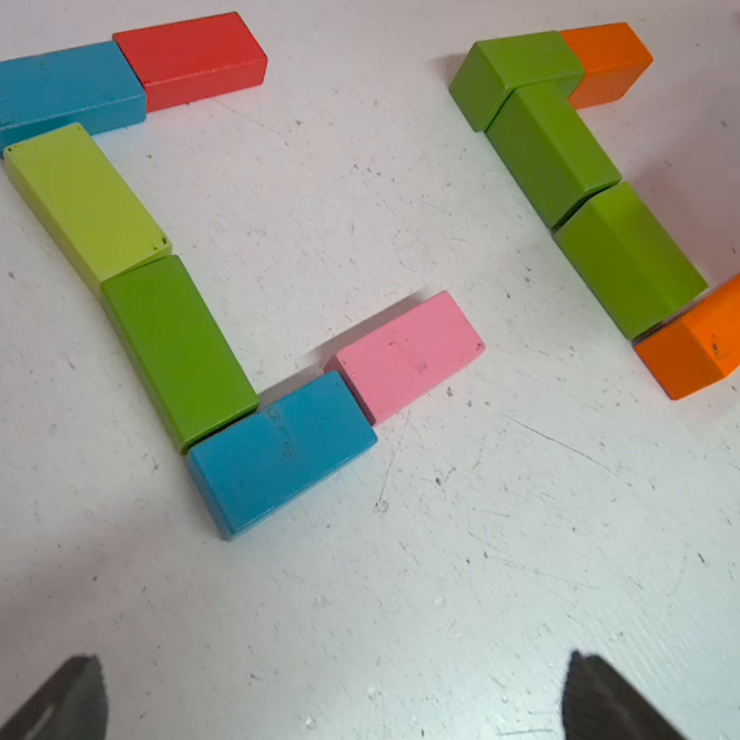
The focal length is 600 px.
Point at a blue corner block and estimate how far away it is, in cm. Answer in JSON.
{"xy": [282, 447], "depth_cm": 19.8}
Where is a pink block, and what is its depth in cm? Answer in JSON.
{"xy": [419, 351], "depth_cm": 23.0}
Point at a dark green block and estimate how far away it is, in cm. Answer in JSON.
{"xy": [192, 373], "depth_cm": 20.0}
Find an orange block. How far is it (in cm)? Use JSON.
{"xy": [699, 347], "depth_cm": 26.2}
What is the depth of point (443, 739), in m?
0.191
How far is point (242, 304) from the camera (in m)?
0.233
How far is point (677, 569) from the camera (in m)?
0.245
